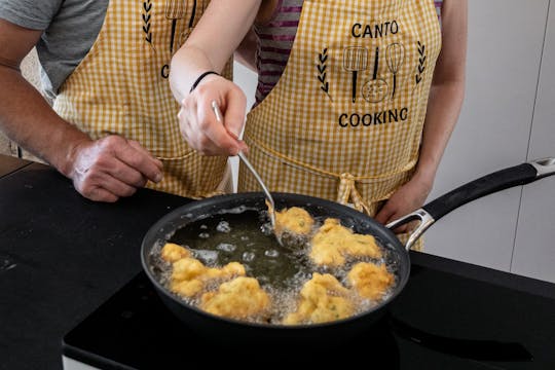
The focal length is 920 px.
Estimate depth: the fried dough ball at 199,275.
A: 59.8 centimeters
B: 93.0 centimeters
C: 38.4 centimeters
B
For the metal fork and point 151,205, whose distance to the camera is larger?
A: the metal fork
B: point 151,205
B
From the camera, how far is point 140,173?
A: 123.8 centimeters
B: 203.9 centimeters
A
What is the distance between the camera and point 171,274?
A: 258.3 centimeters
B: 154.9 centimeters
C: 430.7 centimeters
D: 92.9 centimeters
D
